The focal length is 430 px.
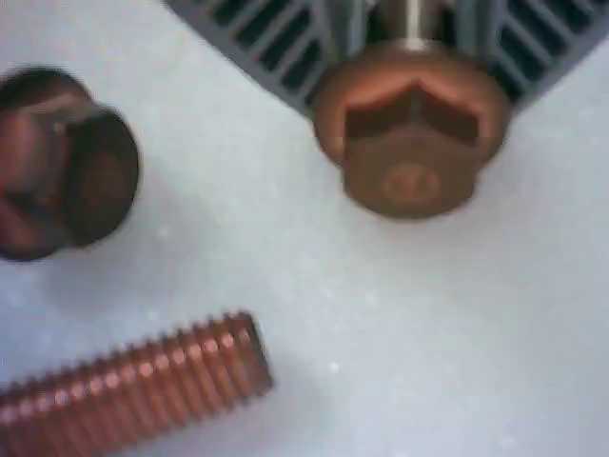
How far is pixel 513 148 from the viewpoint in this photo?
0.127 m

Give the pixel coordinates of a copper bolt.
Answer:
[409,143]

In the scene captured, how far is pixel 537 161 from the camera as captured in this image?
0.130 m

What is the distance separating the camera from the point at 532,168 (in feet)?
0.430

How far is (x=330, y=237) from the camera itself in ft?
0.442

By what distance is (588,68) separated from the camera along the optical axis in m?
0.117

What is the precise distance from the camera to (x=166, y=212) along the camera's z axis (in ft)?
0.414

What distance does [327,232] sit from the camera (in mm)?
134
